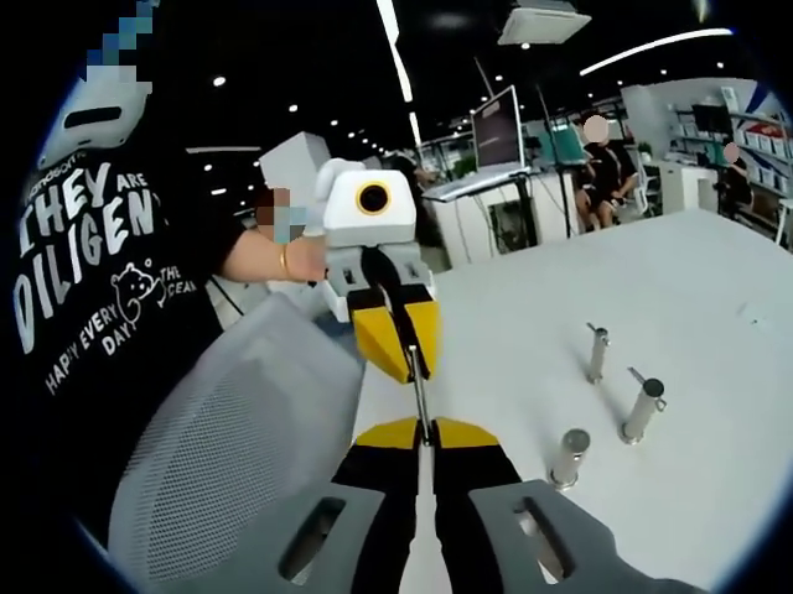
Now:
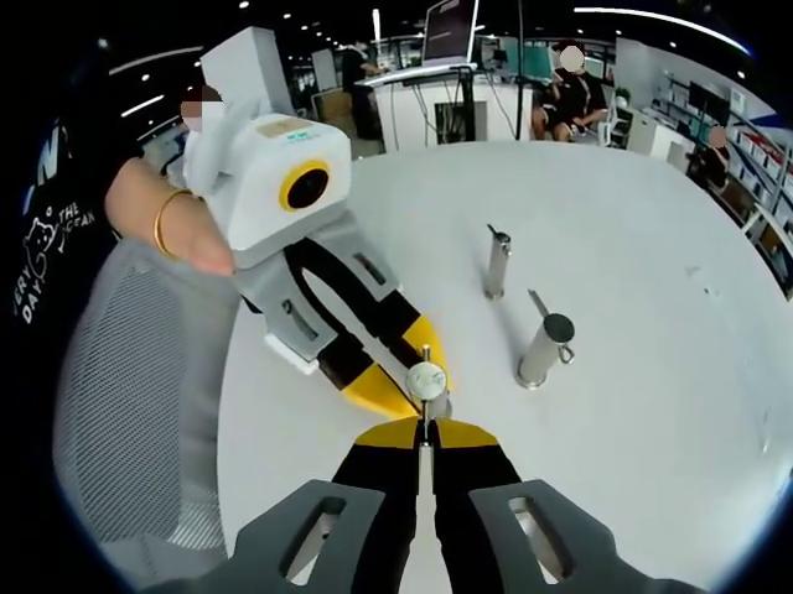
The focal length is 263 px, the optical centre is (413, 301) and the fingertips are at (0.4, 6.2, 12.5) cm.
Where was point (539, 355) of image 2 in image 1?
[639, 416]
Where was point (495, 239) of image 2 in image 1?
[595, 334]
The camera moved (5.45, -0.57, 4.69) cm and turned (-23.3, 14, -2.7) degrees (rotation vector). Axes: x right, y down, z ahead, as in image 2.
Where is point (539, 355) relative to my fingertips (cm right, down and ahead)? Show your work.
Same point in image 1: (639, 416)
Lens distortion: too large to triangulate
Depth ≈ 14.1 cm
Right of the camera ≈ 7.5 cm
Down from the camera ≈ 3.3 cm
Offset = (right, down, depth) - fingertips = (7.5, 3.3, 14.1) - (0.4, 6.2, 12.5) = (7.1, -2.9, 1.6) cm
Would closing now pinch that exact spot? no
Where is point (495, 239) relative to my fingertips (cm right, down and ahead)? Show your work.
Same point in image 1: (595, 334)
Lens distortion: too large to triangulate
Depth ≈ 17.7 cm
Right of the camera ≈ 5.8 cm
Down from the camera ≈ -4.4 cm
Offset = (right, down, depth) - fingertips = (5.8, -4.4, 17.7) - (0.4, 6.2, 12.5) = (5.4, -10.6, 5.2) cm
Would closing now pinch that exact spot? no
